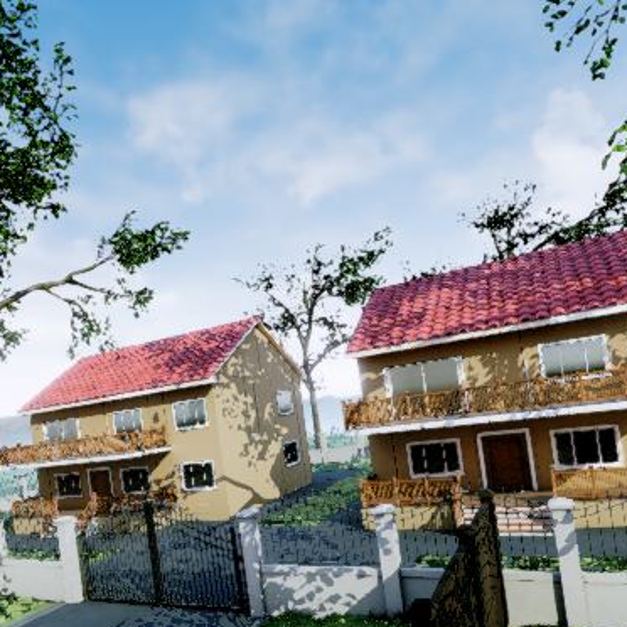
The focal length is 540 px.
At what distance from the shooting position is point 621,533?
1583 centimetres

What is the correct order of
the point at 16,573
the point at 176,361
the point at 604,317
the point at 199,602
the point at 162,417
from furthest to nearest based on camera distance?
the point at 176,361 > the point at 162,417 > the point at 604,317 > the point at 16,573 > the point at 199,602

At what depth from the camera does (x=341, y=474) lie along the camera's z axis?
115 ft

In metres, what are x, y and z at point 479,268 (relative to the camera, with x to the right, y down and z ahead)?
(7.15, -1.67, 25.43)

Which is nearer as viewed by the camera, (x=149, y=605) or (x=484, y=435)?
(x=149, y=605)

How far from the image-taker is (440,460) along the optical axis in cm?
2063

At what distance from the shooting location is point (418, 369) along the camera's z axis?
27.6 m

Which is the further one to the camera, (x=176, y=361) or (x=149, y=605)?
(x=176, y=361)

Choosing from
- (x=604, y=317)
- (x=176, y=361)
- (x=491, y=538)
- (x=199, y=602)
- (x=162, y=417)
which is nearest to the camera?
(x=491, y=538)

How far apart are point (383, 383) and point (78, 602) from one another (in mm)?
13549

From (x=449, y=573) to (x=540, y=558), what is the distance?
31.3 ft

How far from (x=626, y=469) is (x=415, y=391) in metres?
11.7

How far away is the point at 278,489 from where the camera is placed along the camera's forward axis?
94.2ft

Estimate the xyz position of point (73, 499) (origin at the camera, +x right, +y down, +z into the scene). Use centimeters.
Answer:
(-1350, 1047, 2769)

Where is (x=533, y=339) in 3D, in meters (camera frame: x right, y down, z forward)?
(7.58, 1.14, 19.99)

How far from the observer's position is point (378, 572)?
11.0 m

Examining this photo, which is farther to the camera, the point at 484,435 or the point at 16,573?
the point at 484,435

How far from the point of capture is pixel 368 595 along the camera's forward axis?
11.1 meters

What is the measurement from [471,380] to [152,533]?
42.0 ft

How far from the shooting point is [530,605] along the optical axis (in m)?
9.93

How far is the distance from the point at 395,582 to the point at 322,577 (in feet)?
5.58

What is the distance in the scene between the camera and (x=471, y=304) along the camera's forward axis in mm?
22184

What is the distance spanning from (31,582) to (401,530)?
12.6 m
